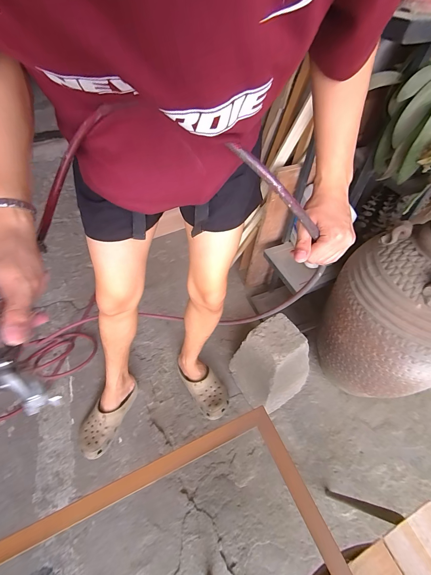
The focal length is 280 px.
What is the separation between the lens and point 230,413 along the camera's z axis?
956 millimetres

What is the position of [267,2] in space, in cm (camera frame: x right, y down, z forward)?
(3.6, -19.8, 19.3)

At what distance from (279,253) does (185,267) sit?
1.869 ft

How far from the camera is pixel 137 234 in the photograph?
1.707ft

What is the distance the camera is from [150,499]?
78.9cm

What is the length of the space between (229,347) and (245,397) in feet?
0.649

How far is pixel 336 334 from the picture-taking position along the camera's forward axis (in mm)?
763

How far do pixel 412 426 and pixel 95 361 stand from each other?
3.715ft

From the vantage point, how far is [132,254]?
591 mm

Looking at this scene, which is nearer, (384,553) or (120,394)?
(384,553)

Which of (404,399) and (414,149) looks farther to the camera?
(404,399)

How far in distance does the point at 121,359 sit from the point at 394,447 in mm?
908

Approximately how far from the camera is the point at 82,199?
0.498m

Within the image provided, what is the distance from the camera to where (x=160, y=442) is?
0.883m

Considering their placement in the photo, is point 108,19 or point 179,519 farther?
point 179,519

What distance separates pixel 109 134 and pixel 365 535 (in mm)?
1128

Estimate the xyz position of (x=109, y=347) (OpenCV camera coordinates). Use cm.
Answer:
(-29.7, 16.8, 77.0)

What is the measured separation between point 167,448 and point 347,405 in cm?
62.5

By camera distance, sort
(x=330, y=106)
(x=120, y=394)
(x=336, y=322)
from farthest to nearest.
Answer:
(x=120, y=394), (x=336, y=322), (x=330, y=106)

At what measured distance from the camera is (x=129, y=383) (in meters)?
0.922

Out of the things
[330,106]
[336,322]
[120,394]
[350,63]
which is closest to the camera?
[350,63]

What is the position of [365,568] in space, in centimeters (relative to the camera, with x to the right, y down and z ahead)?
(21.2, 39.7, 38.9)

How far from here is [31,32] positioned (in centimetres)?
19.8
